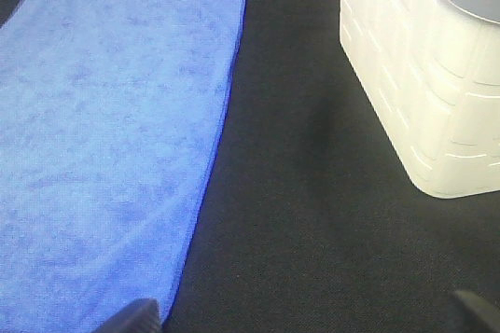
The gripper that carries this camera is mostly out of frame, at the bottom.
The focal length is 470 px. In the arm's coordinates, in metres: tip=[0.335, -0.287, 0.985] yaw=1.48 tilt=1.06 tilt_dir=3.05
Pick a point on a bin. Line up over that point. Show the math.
Bin: at (476, 104)
Spot straight below the gripper: below the image
Error right in the image ≈ 0.133 m
Error up in the image ≈ 0.219 m
Image right, in the arm's axes = (cos(yaw), sin(yaw)) = (cos(1.48), sin(1.48)) = (0.091, 0.996)
Image up, in the arm's axes = (-sin(yaw), cos(yaw)) = (-0.996, 0.091)
Move = error right × image right + error up × image up = 0.133 × (0.091, 0.996) + 0.219 × (-0.996, 0.091) = (-0.206, 0.152) m
Target = tip + move = (0.335, -0.287) + (-0.206, 0.152) = (0.129, -0.135) m
Distance to move = √((-0.206)² + 0.152²) = 0.256 m
Lined up to begin with (within 0.02 m)? 0.256 ≥ 0.02, so no
